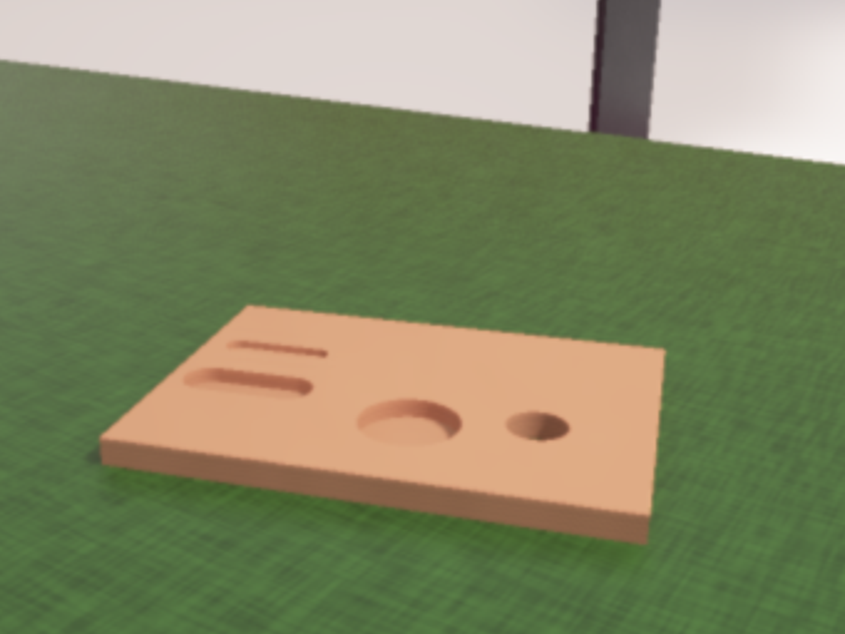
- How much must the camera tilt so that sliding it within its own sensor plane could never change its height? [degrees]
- 69 degrees
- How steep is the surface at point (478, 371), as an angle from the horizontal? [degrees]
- 0 degrees
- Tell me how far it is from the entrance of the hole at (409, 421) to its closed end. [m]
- 0.007m
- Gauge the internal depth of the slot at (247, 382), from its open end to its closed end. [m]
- 0.006m
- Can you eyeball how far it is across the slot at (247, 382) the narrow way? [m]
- 0.020m
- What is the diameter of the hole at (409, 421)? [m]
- 0.038m
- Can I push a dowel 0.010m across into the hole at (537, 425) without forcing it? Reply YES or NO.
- YES
